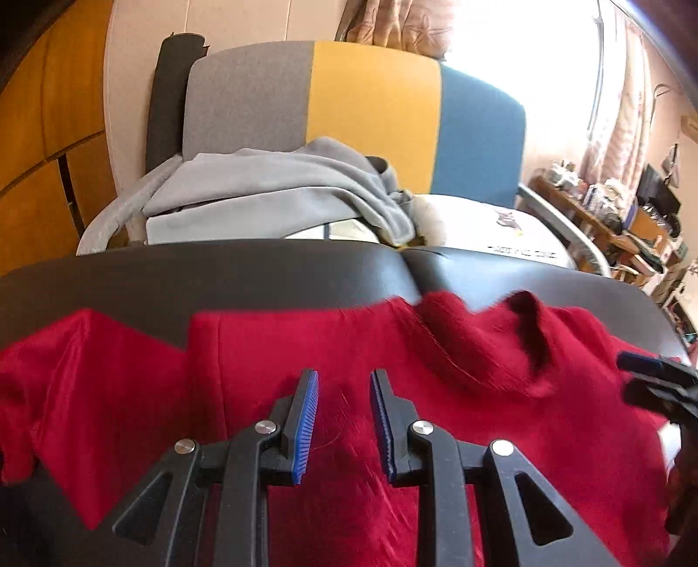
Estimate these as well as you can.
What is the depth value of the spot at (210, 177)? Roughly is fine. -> 19 inches
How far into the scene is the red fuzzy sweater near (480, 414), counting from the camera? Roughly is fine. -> 5 inches
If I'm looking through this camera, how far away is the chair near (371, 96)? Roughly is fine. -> 23 inches
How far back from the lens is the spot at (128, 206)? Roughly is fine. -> 16 inches
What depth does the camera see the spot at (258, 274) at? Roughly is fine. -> 10 inches
